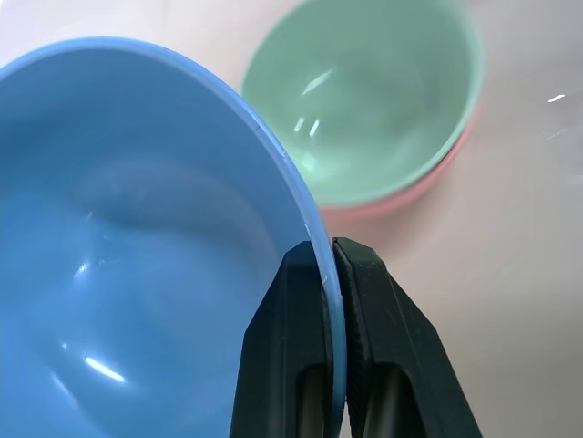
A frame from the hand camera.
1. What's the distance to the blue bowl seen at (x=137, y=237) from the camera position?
14.1 cm
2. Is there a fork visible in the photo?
No, there is no fork visible in the photo.
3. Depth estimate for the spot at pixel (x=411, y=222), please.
22.2 cm
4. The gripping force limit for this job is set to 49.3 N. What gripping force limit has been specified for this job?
The specified gripping force limit is 49.3 N.
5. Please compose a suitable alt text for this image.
A black gripper grasps the rim of a blue bowl near a stacked pair of green and pink bowls.
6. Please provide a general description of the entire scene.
A black two-fingered gripper is holding the rim of a glossy blue bowl. Beyond it, a pale green bowl rests inside a pink one on a light-coloured surface.
